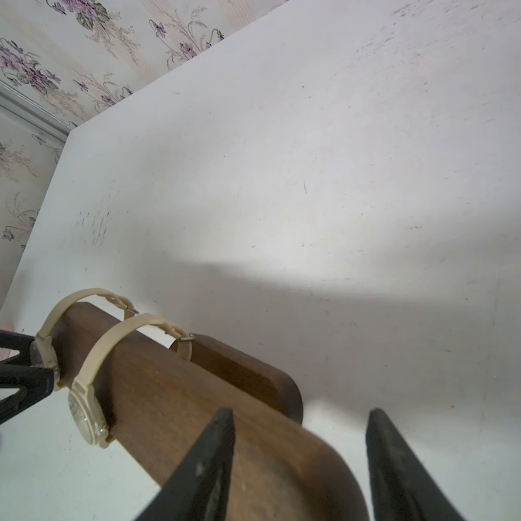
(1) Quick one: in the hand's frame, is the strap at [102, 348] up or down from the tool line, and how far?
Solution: 2.9 cm down.
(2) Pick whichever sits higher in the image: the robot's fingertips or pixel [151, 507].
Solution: The robot's fingertips.
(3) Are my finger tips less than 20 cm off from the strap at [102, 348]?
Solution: Yes.
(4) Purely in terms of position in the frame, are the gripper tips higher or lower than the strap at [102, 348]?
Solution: Lower.
